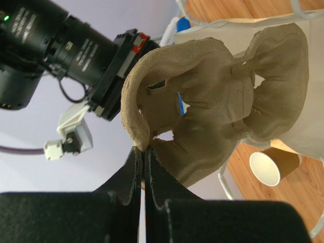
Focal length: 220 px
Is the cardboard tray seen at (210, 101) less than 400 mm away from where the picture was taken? yes
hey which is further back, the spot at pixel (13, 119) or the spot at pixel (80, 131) the spot at pixel (13, 119)
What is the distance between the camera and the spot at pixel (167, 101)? 160 mm
